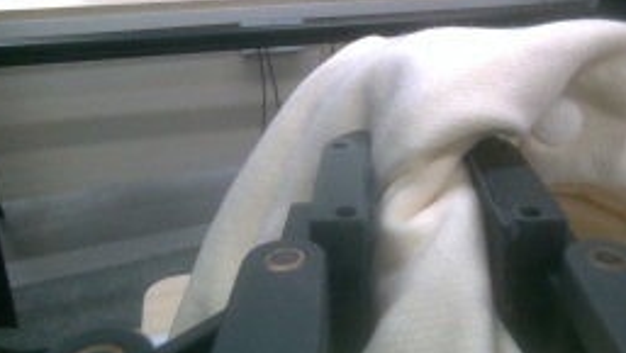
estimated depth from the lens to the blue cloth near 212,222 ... no blue cloth in view
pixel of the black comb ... not in frame
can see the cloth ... yep
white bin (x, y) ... not visible
